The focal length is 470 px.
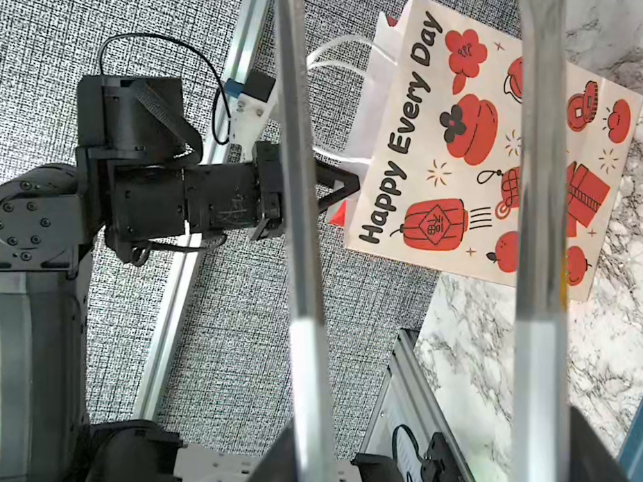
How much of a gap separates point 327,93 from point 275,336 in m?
0.392

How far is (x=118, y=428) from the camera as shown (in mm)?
528

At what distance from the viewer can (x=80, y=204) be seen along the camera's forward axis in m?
0.383

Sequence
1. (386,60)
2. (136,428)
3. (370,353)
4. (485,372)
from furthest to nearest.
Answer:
(370,353) > (485,372) > (136,428) > (386,60)

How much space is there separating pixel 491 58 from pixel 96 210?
1.091ft

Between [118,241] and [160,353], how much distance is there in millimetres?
433

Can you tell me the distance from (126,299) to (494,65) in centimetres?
63.6

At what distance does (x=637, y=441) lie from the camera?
36.0cm

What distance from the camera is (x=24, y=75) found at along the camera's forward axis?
2.217 feet

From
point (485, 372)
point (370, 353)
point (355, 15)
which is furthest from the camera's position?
point (370, 353)

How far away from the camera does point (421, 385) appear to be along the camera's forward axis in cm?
76.6

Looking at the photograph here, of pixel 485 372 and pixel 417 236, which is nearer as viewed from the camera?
pixel 417 236

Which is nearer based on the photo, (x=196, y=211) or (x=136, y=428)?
(x=196, y=211)

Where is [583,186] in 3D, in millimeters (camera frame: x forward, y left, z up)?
(414, -258, 49)

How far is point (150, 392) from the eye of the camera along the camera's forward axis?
2.733ft

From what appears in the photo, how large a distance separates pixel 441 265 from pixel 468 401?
29.9 cm

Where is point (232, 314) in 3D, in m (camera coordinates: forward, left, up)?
(0.831, 0.132, -0.105)

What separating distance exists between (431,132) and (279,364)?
59.6cm

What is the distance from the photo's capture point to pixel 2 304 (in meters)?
0.405

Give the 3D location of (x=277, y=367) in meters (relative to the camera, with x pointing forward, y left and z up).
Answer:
(0.879, 0.064, -0.199)

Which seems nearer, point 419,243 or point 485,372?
point 419,243

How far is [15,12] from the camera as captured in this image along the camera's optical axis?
0.649m

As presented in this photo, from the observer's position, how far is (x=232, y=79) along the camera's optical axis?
2.195 ft
